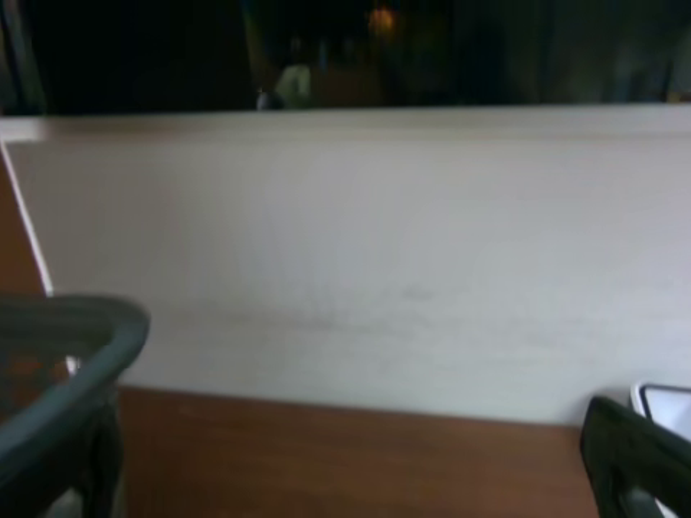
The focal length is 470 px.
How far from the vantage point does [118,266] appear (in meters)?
0.67

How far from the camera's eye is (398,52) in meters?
0.53

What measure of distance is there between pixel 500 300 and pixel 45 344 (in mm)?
463

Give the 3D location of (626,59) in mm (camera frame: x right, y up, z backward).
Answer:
(294, 208, -477)

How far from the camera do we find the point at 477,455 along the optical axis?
21.69 inches

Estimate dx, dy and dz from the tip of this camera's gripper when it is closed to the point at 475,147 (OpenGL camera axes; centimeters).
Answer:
(14.3, 15.7, -41.8)

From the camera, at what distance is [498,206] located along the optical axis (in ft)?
1.74

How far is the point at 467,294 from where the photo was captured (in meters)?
0.57

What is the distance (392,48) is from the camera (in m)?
0.53

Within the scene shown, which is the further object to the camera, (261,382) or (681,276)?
(261,382)

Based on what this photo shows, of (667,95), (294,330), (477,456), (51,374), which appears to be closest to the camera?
(51,374)

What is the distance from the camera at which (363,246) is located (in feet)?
1.91

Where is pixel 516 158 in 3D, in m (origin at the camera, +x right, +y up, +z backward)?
(0.188, 0.110, -0.508)

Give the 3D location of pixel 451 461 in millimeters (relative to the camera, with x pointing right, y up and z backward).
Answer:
(125, -238, -545)

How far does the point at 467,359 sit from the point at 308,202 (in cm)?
28.5

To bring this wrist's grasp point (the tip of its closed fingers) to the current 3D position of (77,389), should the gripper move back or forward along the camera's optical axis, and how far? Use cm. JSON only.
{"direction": "forward", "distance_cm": 11.0}

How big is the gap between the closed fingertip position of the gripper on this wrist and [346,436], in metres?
0.54

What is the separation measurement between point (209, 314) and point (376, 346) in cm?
23.9

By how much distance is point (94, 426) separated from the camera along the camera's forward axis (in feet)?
0.29

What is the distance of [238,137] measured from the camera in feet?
1.87

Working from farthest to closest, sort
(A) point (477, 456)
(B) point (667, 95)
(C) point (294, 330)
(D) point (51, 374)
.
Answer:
(C) point (294, 330) > (A) point (477, 456) > (B) point (667, 95) > (D) point (51, 374)

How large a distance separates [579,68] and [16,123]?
70.1 centimetres

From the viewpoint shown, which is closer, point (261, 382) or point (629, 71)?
point (629, 71)

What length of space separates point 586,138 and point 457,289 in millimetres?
221

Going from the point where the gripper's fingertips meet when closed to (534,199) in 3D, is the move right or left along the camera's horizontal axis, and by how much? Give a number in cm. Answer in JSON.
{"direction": "right", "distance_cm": 21.1}

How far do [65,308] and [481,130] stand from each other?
423 mm
